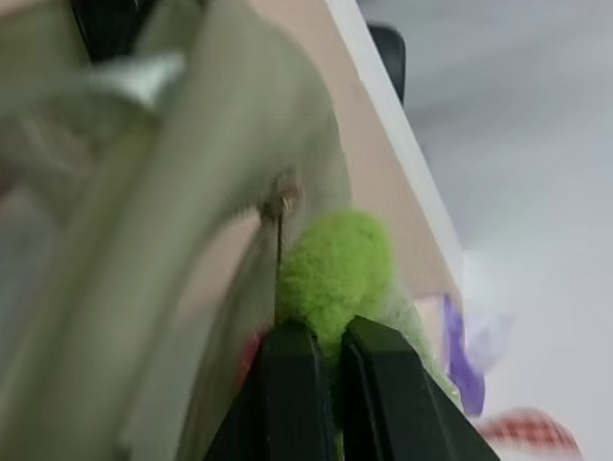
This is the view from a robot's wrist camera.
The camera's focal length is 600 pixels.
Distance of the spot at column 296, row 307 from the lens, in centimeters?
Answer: 9.4
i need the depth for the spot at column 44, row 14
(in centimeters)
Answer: 14.4
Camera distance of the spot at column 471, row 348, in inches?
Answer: 25.5
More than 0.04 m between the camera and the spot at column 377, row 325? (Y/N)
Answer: Y
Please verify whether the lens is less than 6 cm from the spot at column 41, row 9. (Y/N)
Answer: N
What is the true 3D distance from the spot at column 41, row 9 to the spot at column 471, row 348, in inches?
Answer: 23.1
